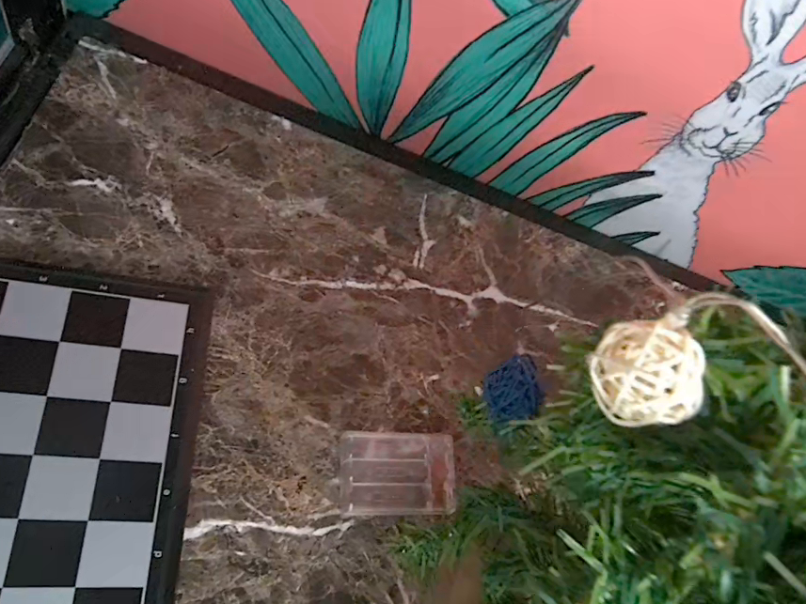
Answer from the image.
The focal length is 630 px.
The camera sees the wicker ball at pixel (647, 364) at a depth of 0.173 metres.
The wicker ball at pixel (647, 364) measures 0.031 metres across.
